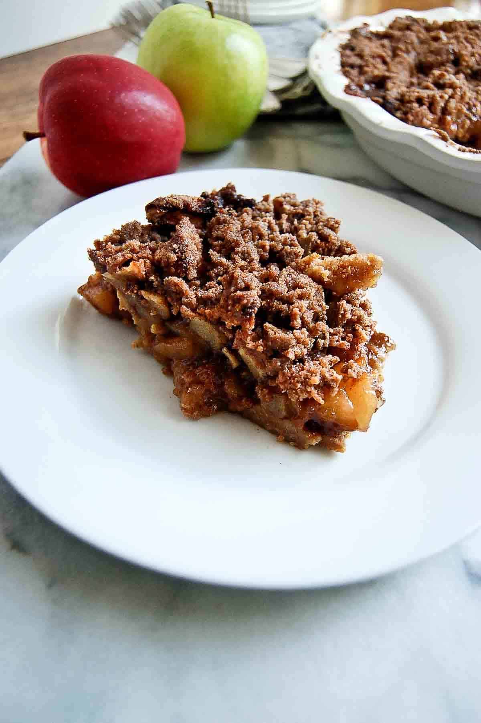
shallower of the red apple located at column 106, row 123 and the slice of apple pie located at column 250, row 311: the slice of apple pie
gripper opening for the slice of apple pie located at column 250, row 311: 10.1 cm
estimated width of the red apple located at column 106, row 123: 7.5 cm
